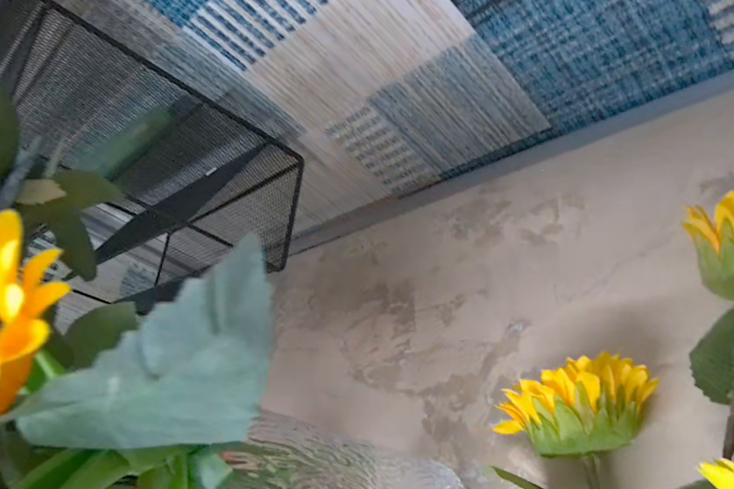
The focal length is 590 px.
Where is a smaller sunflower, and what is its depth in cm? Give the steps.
Position in the image: (575, 412)
Edges: (568, 361), (585, 454)
Span in the image = √((585 − 568)² + (454 − 361)²) = 95 px
Actual span ≈ 5.0 cm
Distance = focal length × actual span / span in the image = 590 × 5.0 / 95 = 31.1 cm
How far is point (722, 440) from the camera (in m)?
0.315
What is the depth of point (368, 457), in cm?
36.6
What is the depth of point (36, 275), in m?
0.148
